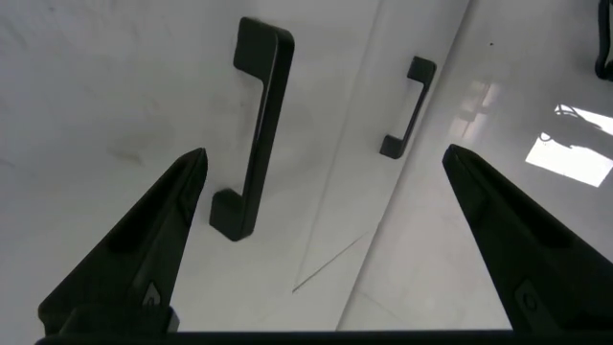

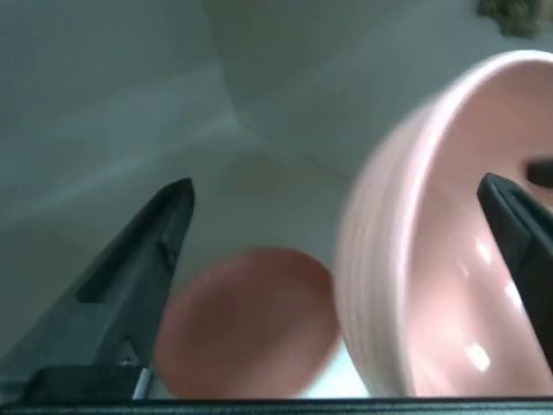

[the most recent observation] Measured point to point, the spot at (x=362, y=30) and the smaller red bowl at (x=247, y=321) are 11.9 inches apart.
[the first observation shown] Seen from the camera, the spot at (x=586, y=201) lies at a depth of 16.3 inches.
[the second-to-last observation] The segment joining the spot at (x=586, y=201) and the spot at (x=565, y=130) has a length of 3.8 inches.
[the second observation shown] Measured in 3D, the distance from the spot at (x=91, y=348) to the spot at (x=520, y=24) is 12.2 inches.
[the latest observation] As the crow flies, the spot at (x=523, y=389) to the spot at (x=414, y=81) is 10.9 inches.
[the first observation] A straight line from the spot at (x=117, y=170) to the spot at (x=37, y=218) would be 1.1 inches long.
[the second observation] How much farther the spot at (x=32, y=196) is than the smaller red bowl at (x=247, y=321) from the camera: 8.6 inches.
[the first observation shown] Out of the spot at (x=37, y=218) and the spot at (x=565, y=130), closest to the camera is the spot at (x=37, y=218).
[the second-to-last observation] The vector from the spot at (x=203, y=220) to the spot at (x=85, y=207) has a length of 2.6 inches.
